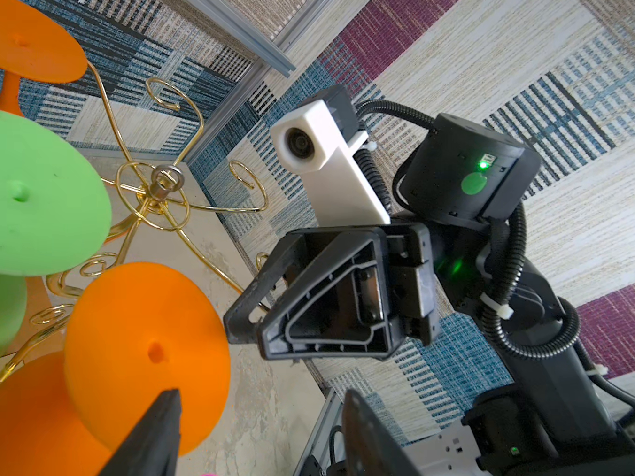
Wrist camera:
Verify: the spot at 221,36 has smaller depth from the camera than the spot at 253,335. no
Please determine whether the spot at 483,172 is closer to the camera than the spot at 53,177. no
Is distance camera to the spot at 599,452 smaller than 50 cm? yes
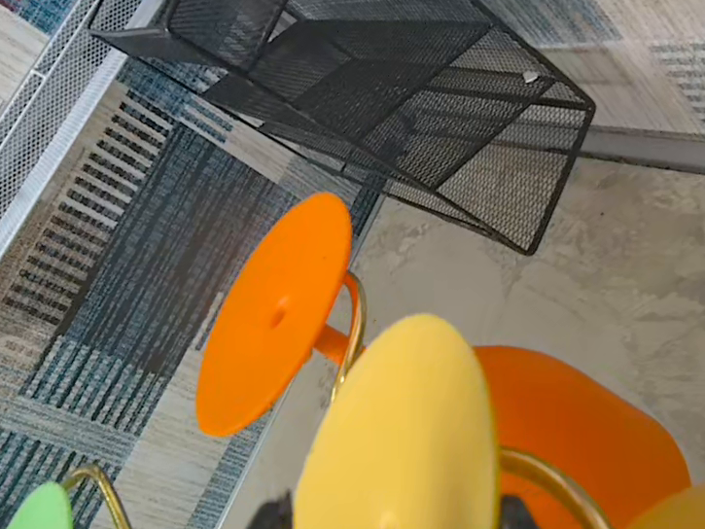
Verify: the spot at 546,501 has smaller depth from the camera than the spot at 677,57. yes
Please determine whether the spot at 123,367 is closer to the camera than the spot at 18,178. no
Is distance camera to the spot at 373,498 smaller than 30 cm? yes
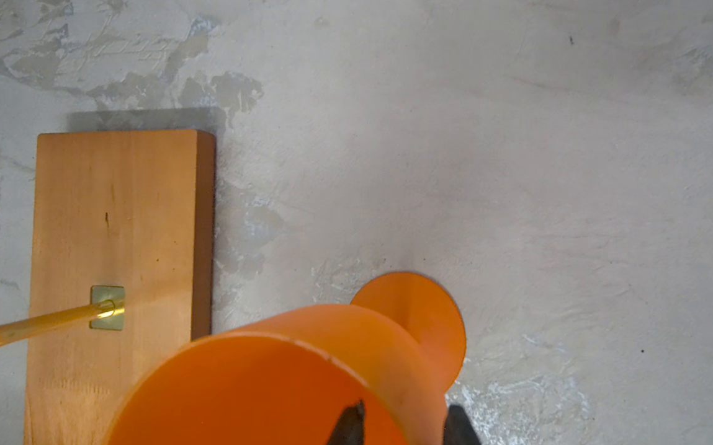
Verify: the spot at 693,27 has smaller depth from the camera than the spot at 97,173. yes
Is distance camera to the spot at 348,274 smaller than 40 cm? yes
